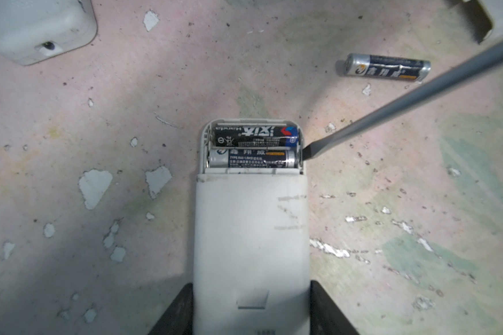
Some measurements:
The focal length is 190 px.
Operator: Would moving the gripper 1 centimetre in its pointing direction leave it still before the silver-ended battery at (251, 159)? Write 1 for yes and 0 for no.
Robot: 1
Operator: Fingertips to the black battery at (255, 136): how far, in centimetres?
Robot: 7.0 centimetres, roughly.
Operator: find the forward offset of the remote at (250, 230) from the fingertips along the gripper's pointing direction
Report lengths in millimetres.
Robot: Approximately 6 millimetres.
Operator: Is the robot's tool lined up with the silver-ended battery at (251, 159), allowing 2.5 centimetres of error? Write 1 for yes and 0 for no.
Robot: 0
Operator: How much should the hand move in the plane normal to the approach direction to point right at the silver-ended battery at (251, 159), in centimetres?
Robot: Move 0.2 centimetres to the right and 5.3 centimetres up.
